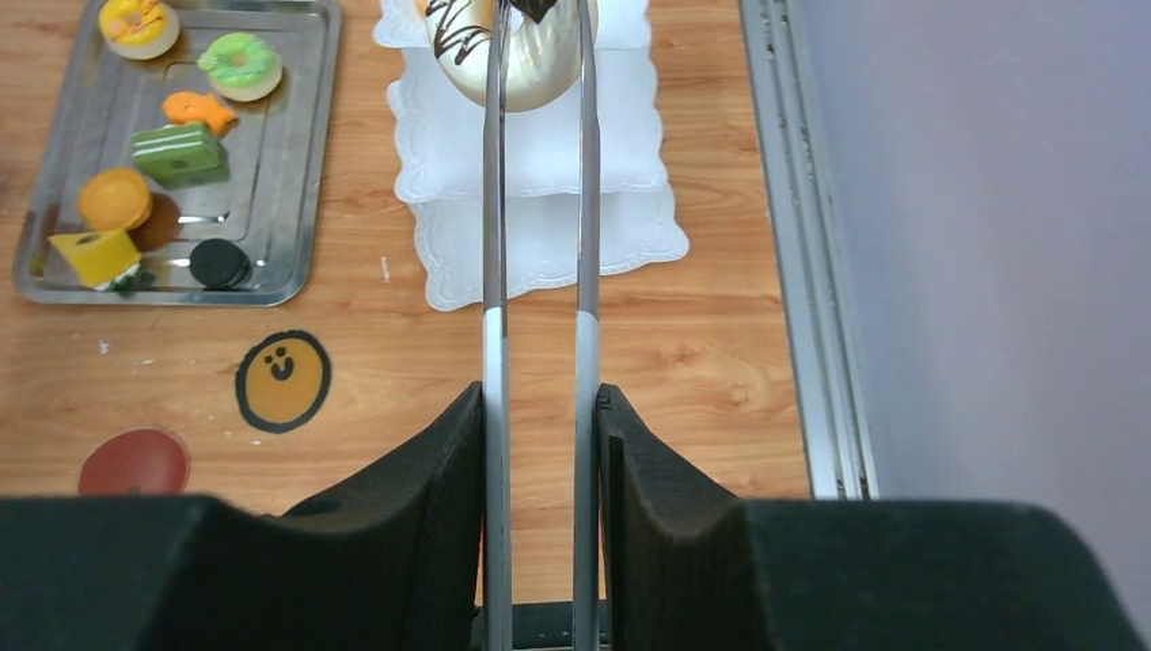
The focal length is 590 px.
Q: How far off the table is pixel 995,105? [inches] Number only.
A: 7.4
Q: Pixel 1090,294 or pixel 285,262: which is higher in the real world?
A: pixel 1090,294
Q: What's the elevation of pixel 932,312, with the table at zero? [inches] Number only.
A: 3.1
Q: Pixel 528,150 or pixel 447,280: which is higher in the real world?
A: pixel 528,150
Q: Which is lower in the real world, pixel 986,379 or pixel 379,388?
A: pixel 379,388
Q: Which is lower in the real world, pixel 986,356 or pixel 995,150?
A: pixel 986,356
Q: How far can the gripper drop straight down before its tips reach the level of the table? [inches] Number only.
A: 14.7
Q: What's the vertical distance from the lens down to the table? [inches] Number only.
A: 20.6
